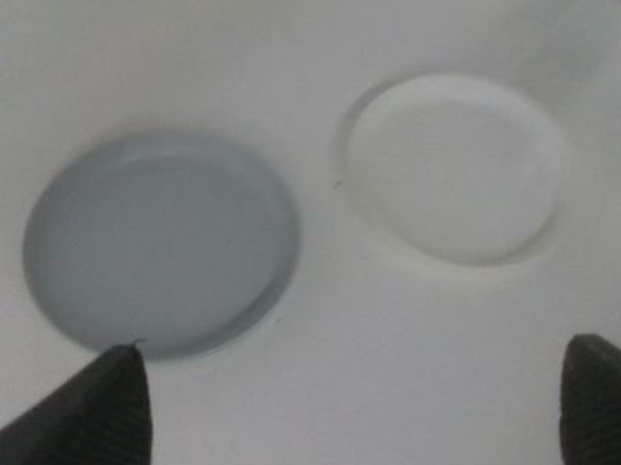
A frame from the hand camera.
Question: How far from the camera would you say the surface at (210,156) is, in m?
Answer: 0.548 m.

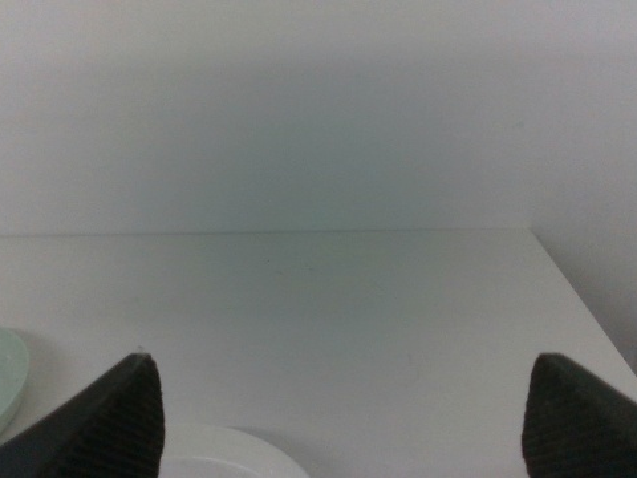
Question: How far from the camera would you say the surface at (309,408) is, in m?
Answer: 0.407 m.

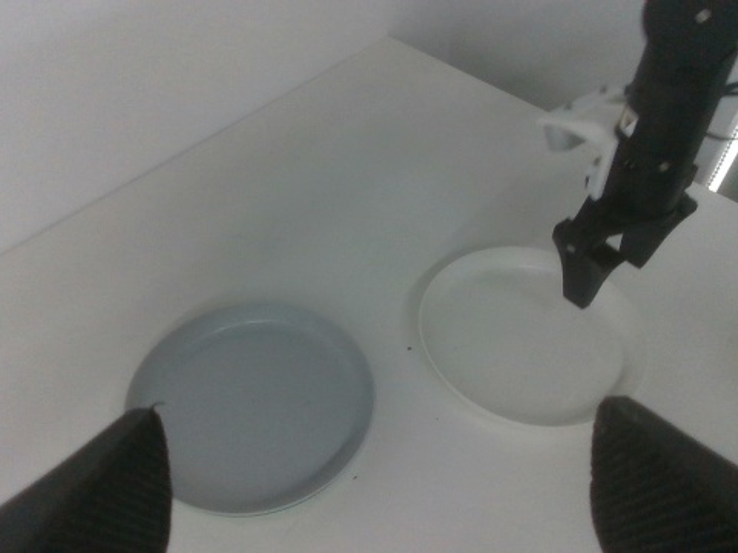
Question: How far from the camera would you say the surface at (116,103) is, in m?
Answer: 0.666 m.

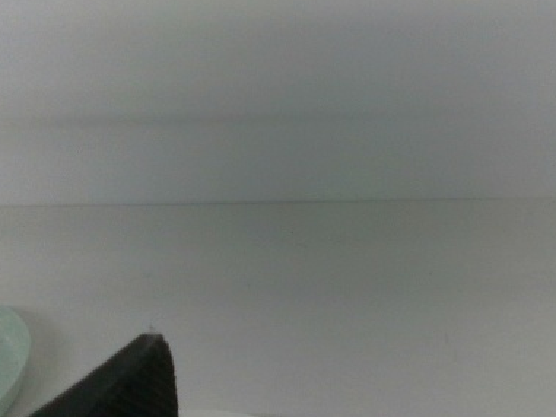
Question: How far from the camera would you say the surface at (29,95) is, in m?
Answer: 0.655 m.

